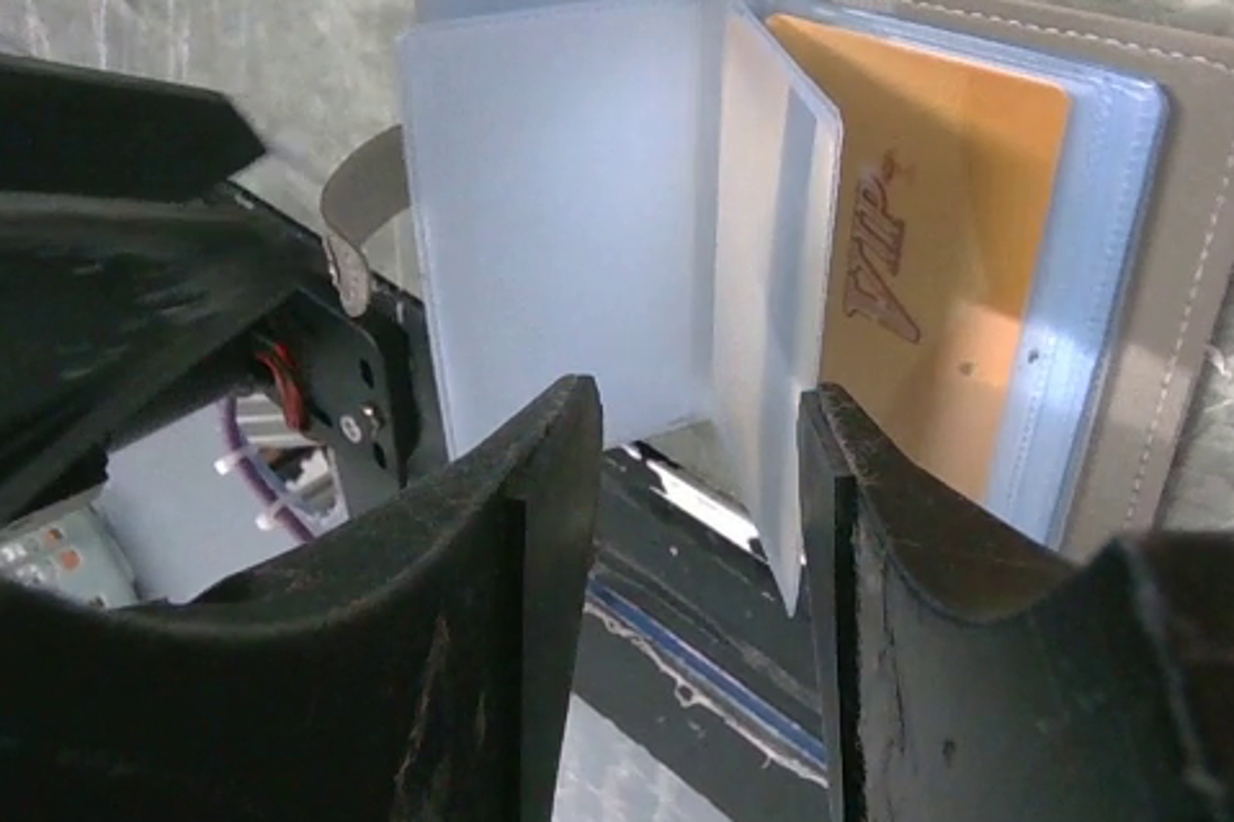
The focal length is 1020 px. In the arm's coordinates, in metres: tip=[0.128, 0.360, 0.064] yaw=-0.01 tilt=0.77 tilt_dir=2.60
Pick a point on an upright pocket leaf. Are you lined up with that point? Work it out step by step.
Upright pocket leaf: at (771, 287)
Going straight down, the gripper lands at: (793, 338)
Error right in the picture ≈ -0.006 m
Error up in the picture ≈ 0.007 m
Picture right, in the arm's axes = (cos(yaw), sin(yaw)) = (cos(-0.01), sin(-0.01)) = (1.000, -0.010)
Picture up, in the arm's axes = (-sin(yaw), cos(yaw)) = (0.010, 1.000)
Move = error right * picture right + error up * picture up = -0.006 * (1.000, -0.010) + 0.007 * (0.010, 1.000) = (-0.006, 0.007) m
Target = tip + move = (0.128, 0.360) + (-0.006, 0.007) = (0.122, 0.367) m
Length of the move = sqrt((-0.006)^2 + 0.007^2) = 0.009 m
Lined up (within 0.02 m)? 0.009 < 0.02, so yes
